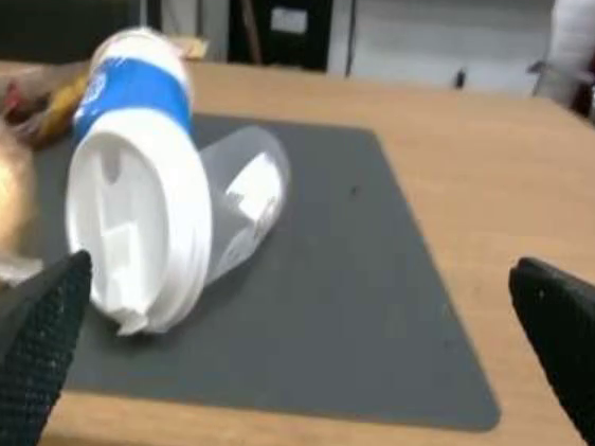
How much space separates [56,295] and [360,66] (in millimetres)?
2936

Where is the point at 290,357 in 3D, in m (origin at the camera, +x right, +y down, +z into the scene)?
(-0.004, 0.051, 0.259)

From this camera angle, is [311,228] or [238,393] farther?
[311,228]

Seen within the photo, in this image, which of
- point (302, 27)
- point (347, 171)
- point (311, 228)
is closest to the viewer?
point (311, 228)

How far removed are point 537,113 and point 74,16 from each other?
2.102 ft

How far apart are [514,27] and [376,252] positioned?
2.89 meters

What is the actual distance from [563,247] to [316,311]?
8.19 inches

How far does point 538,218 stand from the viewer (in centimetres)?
42.9

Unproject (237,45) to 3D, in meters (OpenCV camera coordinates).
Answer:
(-0.335, -0.731, 2.833)

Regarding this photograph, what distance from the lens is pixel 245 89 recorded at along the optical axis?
70.7cm

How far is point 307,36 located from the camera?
110.78 inches

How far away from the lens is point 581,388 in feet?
0.33

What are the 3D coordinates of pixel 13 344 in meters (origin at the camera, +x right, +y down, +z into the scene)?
(-0.046, 0.015, 0.079)

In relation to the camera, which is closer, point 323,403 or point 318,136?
point 323,403

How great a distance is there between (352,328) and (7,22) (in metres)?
0.65

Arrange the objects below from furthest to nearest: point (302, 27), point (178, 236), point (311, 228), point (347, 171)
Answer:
point (302, 27)
point (347, 171)
point (311, 228)
point (178, 236)

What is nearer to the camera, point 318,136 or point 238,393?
point 238,393

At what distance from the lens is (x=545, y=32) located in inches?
114.34

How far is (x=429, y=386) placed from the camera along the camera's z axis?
0.25 meters

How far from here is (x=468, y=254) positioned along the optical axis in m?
0.37

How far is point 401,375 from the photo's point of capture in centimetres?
25.7

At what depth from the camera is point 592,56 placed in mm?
1940

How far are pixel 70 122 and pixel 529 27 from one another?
9.581 ft
